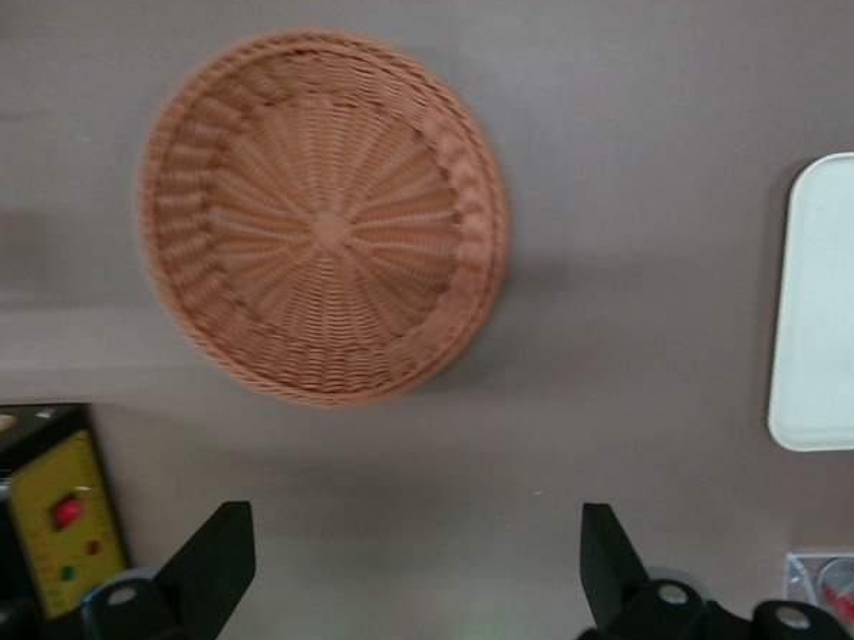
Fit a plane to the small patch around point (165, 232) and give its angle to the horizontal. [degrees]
59
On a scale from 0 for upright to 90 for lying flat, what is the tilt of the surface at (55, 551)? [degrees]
1
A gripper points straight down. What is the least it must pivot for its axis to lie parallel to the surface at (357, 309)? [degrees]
87
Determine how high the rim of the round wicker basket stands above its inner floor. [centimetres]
4.5
